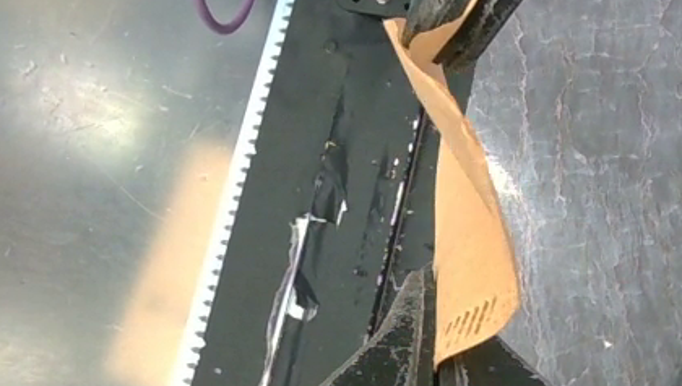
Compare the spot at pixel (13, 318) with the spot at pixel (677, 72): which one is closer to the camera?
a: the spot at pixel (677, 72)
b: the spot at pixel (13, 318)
a
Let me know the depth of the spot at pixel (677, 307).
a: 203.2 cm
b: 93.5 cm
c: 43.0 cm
c
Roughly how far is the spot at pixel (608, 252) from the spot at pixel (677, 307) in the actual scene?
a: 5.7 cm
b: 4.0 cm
a
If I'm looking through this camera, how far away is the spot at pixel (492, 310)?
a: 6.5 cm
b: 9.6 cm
b
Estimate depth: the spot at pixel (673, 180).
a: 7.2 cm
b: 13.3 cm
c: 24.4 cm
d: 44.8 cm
d
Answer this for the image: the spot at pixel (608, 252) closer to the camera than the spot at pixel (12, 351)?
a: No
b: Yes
b
